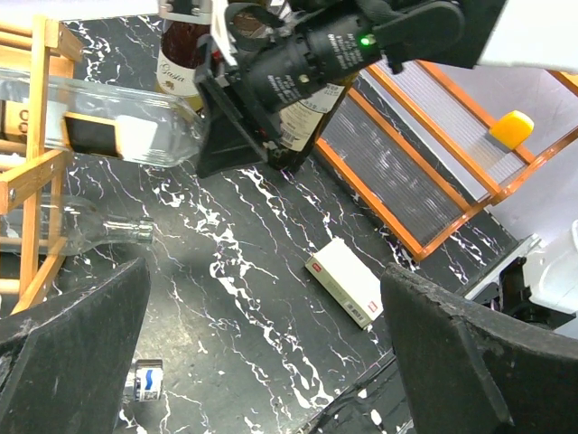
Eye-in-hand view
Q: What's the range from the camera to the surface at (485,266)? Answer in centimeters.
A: 68.1 cm, roughly.
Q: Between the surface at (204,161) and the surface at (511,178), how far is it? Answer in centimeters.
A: About 41.7 cm apart.
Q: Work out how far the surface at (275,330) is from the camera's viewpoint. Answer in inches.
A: Estimated at 18.7 in.
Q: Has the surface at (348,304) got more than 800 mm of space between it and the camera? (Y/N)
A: N
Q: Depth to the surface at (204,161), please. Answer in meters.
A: Roughly 0.376 m from the viewpoint.
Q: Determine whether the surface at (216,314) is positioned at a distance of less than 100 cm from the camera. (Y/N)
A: Y
